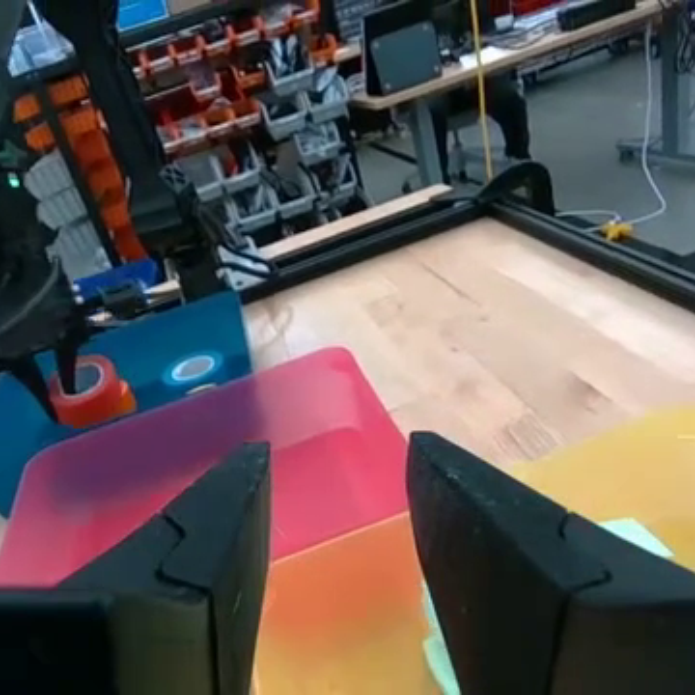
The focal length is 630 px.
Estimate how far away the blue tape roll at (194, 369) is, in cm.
61.0
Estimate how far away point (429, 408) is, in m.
0.485
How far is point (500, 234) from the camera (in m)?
0.729
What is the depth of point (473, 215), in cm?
78.8
